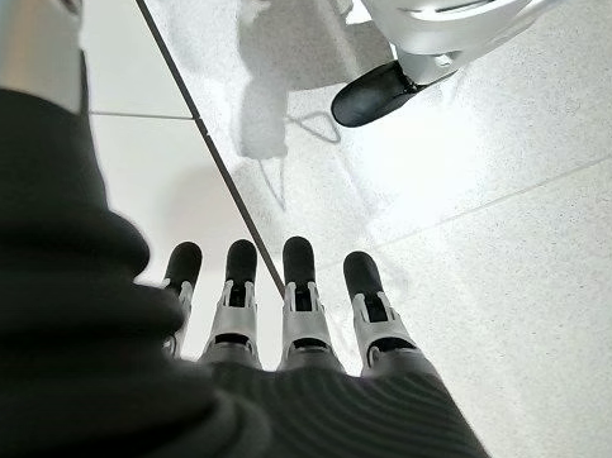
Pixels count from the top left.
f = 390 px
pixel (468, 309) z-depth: 58 cm
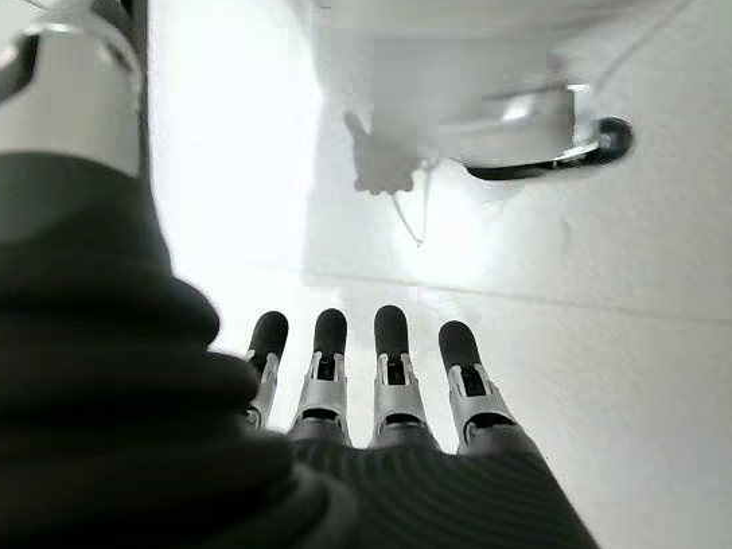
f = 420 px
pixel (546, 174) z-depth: 58 cm
